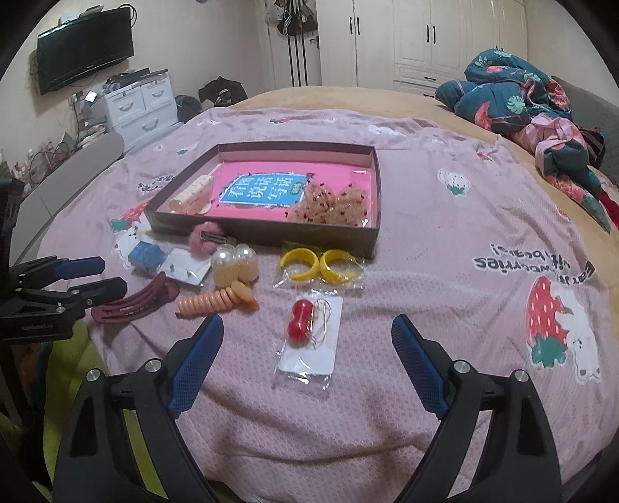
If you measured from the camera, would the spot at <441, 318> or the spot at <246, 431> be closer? spot at <246, 431>
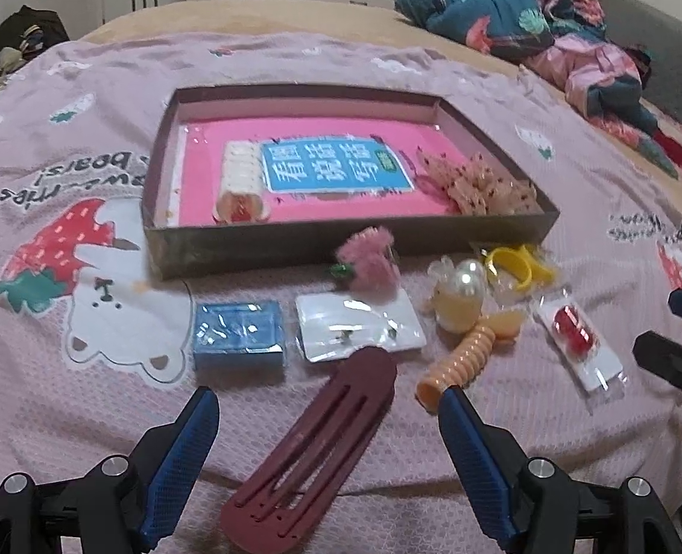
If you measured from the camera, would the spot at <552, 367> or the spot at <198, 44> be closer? spot at <552, 367>
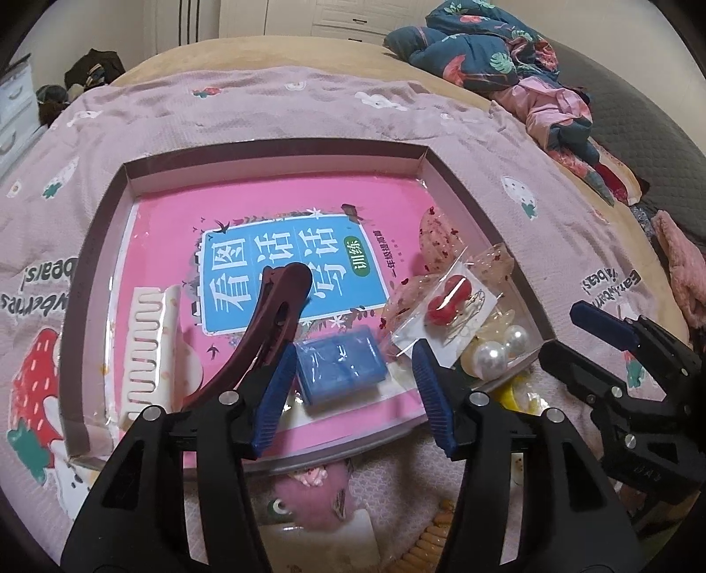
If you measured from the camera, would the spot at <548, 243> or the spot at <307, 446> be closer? spot at <307, 446>
